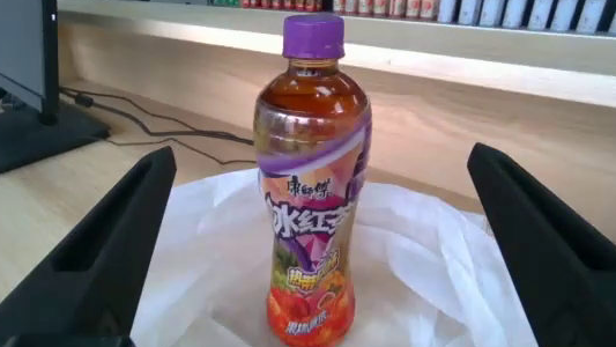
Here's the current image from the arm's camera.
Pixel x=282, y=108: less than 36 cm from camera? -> yes
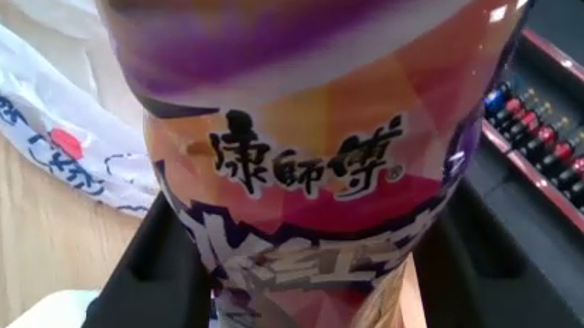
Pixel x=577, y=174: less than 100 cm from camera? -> no
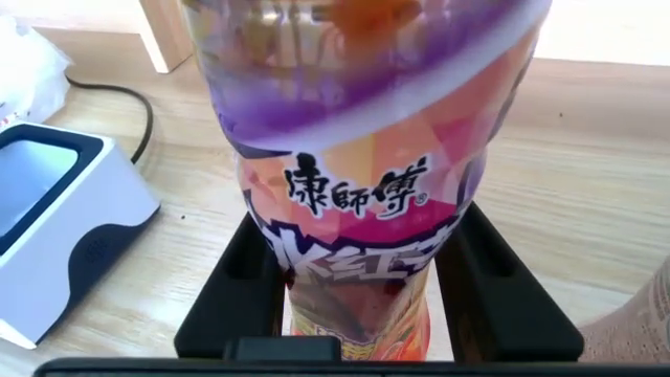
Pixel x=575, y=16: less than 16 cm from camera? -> no
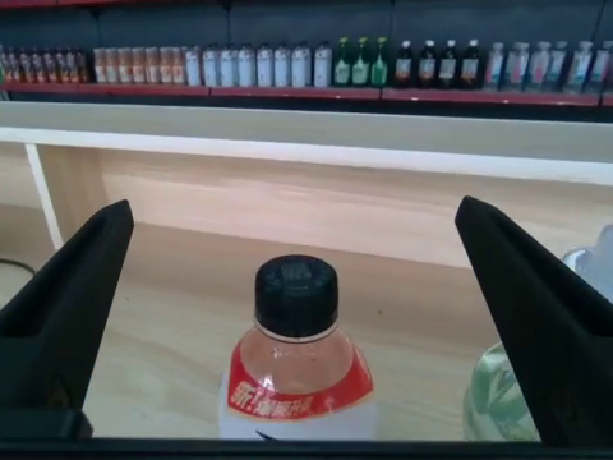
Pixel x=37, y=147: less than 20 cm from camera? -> no
